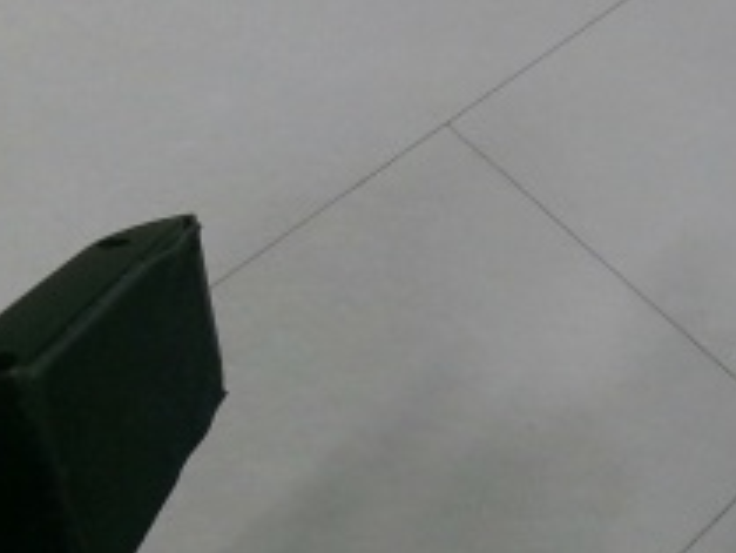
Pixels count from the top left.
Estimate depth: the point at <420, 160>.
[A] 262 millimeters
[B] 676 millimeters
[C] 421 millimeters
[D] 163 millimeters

[D]

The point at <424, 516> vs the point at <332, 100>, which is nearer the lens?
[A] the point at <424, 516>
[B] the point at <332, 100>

[A]

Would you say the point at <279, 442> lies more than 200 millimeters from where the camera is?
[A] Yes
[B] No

[B]

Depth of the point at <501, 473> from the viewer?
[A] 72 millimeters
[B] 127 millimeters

[B]

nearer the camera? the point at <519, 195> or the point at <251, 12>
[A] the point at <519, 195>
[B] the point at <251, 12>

[A]

